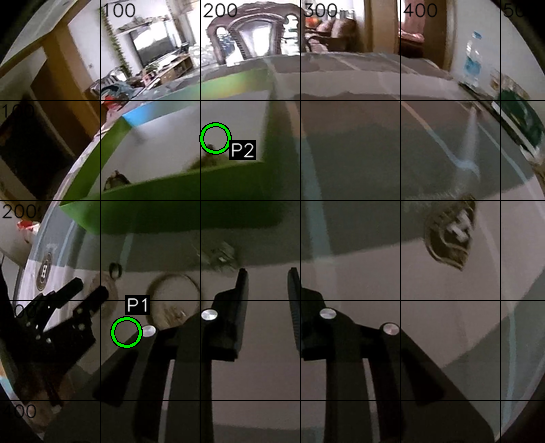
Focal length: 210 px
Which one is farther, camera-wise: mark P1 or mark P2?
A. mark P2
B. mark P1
A.
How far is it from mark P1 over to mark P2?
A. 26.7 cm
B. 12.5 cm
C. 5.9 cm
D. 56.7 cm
A.
